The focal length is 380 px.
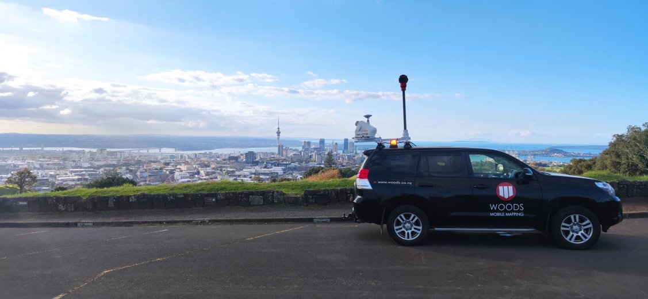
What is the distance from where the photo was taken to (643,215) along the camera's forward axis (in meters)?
8.80

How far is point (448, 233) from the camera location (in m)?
7.43

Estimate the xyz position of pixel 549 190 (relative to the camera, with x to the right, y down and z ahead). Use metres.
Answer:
(3.74, 0.68, 6.25)

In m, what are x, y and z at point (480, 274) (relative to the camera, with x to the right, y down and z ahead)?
(2.09, 1.66, 5.01)

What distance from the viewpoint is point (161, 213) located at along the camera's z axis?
10312mm

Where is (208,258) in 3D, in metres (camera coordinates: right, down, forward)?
(-1.85, 1.74, 6.02)

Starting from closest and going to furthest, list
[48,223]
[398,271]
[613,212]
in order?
1. [398,271]
2. [613,212]
3. [48,223]

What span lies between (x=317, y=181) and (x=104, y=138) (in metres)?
26.9

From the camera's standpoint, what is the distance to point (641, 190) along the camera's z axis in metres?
10.6

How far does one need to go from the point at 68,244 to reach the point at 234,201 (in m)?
4.18

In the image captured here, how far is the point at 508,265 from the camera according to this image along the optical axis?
211 inches

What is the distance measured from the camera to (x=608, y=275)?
494 centimetres

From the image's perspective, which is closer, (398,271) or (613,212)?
(398,271)

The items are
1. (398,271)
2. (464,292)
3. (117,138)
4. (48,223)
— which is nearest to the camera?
(464,292)

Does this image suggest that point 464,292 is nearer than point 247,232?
Yes

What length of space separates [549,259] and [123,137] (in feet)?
112

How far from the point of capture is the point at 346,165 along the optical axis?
1897cm

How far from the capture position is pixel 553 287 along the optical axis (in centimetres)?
454

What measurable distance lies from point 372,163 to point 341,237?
5.33ft

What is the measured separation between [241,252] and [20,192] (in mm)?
16021

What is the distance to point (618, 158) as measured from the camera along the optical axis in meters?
20.1

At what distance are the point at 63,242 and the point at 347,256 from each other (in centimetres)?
585
